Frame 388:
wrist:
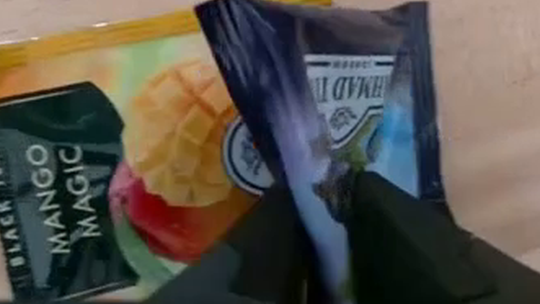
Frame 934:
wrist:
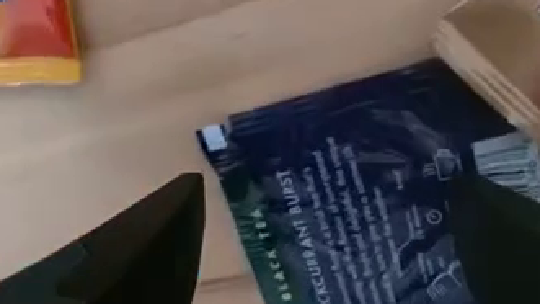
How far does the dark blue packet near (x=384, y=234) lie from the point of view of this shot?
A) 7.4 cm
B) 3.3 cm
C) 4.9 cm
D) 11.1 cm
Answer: D)
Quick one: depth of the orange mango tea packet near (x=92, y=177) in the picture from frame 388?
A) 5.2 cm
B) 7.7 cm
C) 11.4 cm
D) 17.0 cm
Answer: C)
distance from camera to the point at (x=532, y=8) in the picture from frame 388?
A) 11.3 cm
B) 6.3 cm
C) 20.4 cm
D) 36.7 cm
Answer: A)
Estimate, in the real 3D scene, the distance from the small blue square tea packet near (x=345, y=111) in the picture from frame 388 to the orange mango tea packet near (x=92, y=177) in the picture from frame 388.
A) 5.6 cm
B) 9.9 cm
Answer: A)
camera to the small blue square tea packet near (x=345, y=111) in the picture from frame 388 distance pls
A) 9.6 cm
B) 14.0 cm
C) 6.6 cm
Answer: A)
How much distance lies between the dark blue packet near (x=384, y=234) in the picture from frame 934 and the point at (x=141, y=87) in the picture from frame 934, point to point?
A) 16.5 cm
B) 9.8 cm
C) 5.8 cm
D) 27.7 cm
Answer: C)
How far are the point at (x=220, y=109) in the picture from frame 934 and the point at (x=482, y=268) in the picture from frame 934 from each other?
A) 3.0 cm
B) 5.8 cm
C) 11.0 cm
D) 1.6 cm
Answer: B)
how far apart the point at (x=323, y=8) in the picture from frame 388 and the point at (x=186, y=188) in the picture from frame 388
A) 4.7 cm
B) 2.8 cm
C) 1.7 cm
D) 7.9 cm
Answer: A)
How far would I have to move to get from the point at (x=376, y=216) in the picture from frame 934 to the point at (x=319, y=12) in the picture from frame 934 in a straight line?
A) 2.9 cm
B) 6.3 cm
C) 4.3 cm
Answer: C)
